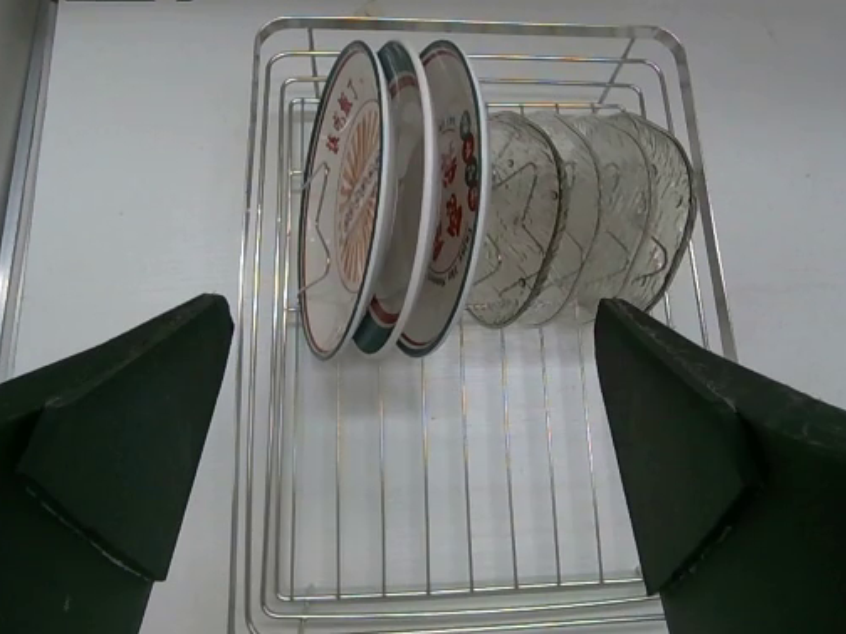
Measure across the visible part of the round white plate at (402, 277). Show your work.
Physical span ≈ 16.6 cm
Edges: (390, 351), (415, 50)
Apparent span = sqrt((415 - 390)^2 + (351 - 50)^2) = 302 px
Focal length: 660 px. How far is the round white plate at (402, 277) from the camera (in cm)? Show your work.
Distance = focal length * physical span / apparent span = 660 * 16.6 / 302 = 36.3 cm
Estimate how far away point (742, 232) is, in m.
0.559
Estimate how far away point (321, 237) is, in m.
0.442
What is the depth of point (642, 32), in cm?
48.2
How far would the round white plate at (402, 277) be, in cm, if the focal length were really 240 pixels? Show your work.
Distance = focal length * physical span / apparent span = 240 * 16.6 / 302 = 13.2 cm
